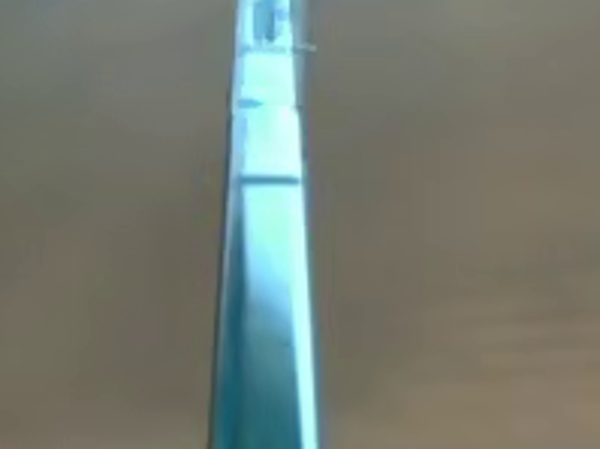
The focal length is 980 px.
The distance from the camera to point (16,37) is 69.9 centimetres.
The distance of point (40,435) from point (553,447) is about 26.5 centimetres.
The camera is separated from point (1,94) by 67.3 centimetres.
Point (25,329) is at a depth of 54.2 centimetres.
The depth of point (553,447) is 35.9 centimetres.
